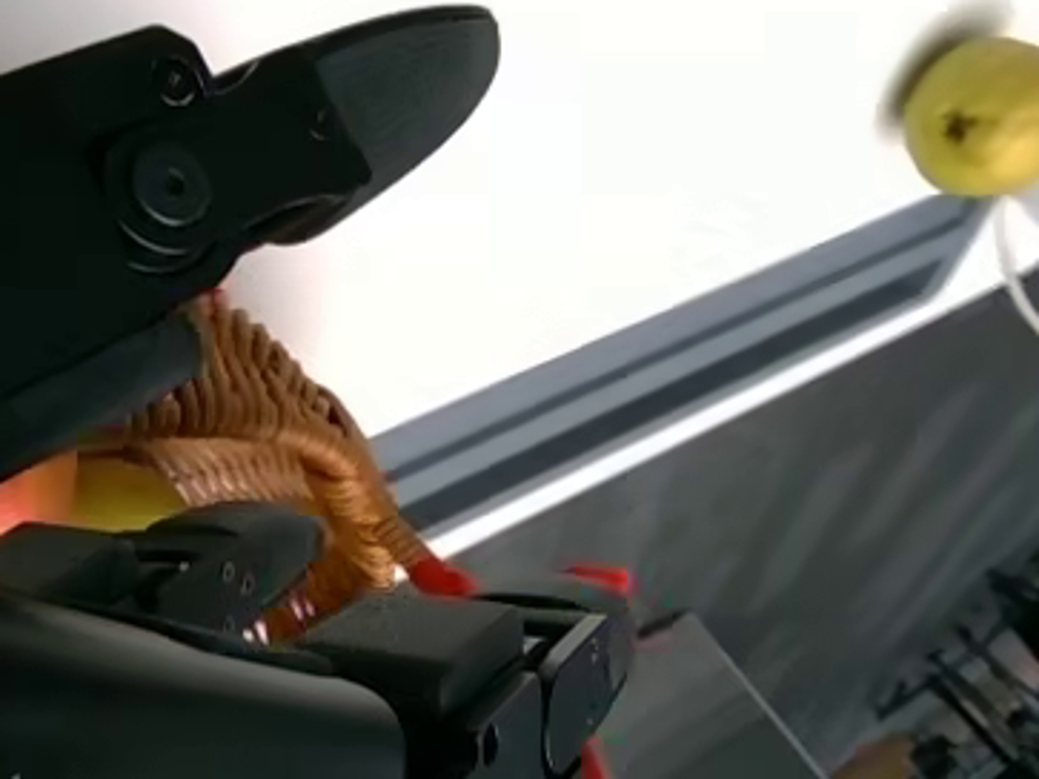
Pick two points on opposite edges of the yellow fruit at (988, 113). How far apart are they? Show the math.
Physical size ≈ 5.5 cm
Edge pixels: (988, 38), (988, 196)
Size in pixels = 196 − 38 = 158 px
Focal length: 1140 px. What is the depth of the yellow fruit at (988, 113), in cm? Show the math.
Depth = focal length × physical size ÷ size in pixels = 1140 × 5.5 ÷ 158 = 39.7 cm
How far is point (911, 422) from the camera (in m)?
2.715
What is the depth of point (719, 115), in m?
0.371
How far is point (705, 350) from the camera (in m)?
0.502
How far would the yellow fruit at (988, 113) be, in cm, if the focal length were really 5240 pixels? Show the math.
Depth = focal length × physical size ÷ size in pixels = 5240 × 5.5 ÷ 158 = 182.4 cm
